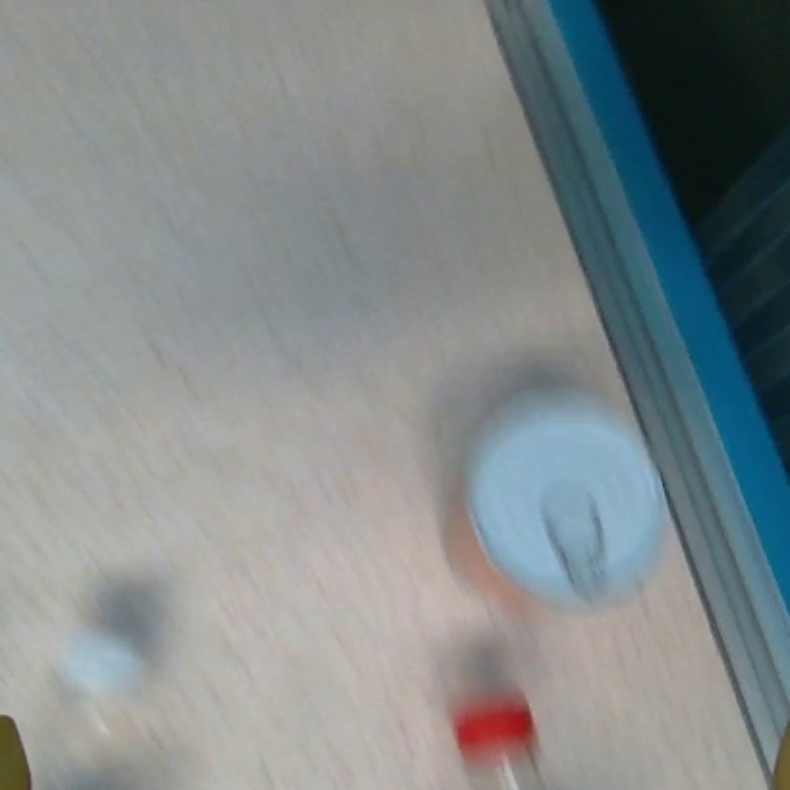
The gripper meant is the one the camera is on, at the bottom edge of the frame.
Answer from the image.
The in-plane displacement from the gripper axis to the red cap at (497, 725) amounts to 4.0 centimeters to the right and 14.1 centimeters down.
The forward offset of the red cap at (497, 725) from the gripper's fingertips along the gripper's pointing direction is 14.7 centimeters.
